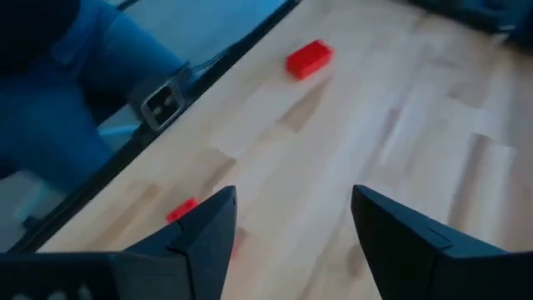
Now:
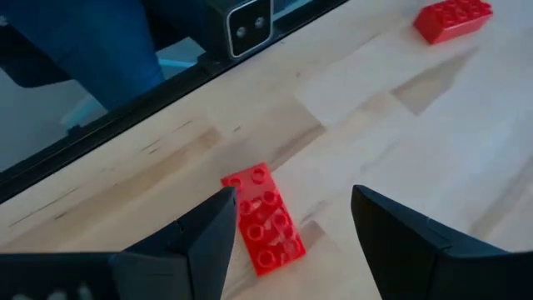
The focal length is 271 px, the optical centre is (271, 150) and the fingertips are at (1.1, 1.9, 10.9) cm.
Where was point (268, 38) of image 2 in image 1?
[180, 108]
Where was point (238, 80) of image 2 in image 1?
[165, 144]
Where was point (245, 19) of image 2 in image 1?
[157, 102]
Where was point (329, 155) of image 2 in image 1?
[241, 178]
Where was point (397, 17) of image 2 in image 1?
[272, 67]
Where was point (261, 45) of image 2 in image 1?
[176, 114]
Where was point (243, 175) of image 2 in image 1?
[179, 209]
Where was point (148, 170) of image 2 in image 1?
[110, 227]
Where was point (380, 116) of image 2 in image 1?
[272, 140]
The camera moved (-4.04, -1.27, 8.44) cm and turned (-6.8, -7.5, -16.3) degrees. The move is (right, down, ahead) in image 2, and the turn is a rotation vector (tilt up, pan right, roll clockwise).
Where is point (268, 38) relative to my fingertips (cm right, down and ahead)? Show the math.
In image 1: (180, 108)
Lens distortion: small
Corrected for the turn = (180, 108) rotated by (6.8, 7.5, 16.3) degrees = (235, 57)
Shift in x = 235 - 268 = -33 px
Pixels from centre = 235 - 271 = -36 px
Depth = (focal length * move right - pixels from centre * move ahead) / shift = (271 * (-4.04) - (-36) * 8.44) / (-33) = (-1094.84 - (-303.84)) / (-33) = -791 / (-33) = 24.0 cm
Right of the camera = (x - centre x) * depth / focal length = (268 - 271) * 24.0 / 271 = -0.3 cm
Down from the camera = (y - centre y) * depth / focal length = (38 - 150) * 24.0 / 271 = -9.9 cm
From the fingertips = (right, down, depth) - fingertips = (-0.3, -9.9, 24.0) - (1.1, 1.9, 10.9) = (-1.4, -11.8, 13.1) cm
Between the fingers? no
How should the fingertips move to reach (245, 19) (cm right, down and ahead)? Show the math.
In image 1: (157, 102)
Lens distortion: small
Corrected for the turn = (157, 102) rotated by (6.8, 7.5, 16.3) degrees = (215, 46)
Shift in x = 215 - 245 = -30 px
Pixels from centre = 215 - 271 = -56 px
Depth = (focal length * move right - pixels from centre * move ahead) / shift = (271 * (-4.04) - (-56) * 8.44) / (-30) = (-1094.84 - (-472.64)) / (-30) = -622.2 / (-30) = 20.7 cm
Right of the camera = (x - centre x) * depth / focal length = (245 - 271) * 20.7 / 271 = -2.0 cm
Down from the camera = (y - centre y) * depth / focal length = (19 - 150) * 20.7 / 271 = -10.0 cm
From the fingertips = (right, down, depth) - fingertips = (-2.0, -10.0, 20.7) - (1.1, 1.9, 10.9) = (-3.1, -11.9, 9.8) cm
Between the fingers? no
